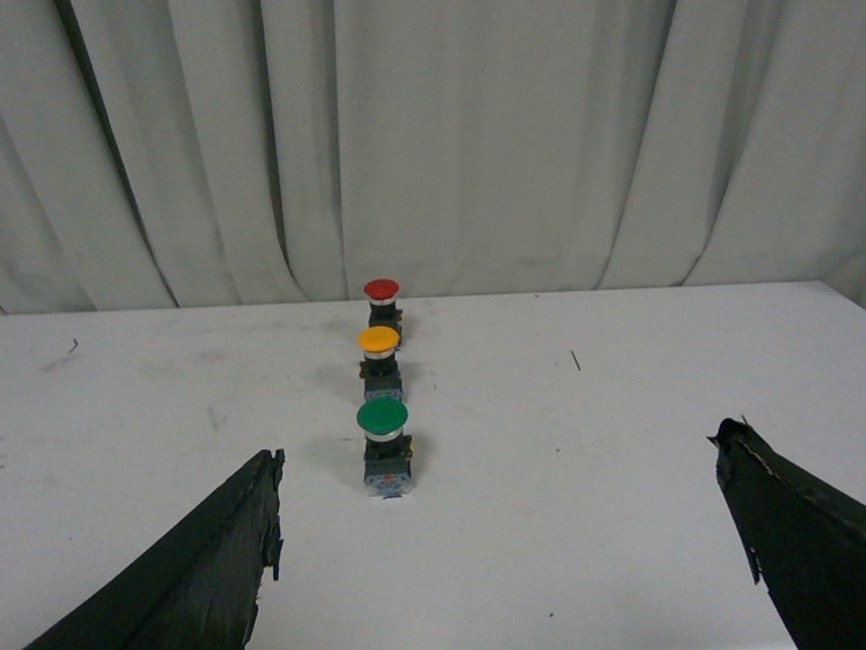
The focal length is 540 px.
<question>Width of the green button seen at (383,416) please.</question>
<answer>3.7 cm or so.</answer>
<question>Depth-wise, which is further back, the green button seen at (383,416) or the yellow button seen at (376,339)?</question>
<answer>It's the yellow button.</answer>
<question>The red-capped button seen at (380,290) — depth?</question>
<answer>58.4 cm from the camera.</answer>
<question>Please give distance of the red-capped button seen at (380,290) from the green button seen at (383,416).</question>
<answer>roughly 21.3 cm</answer>
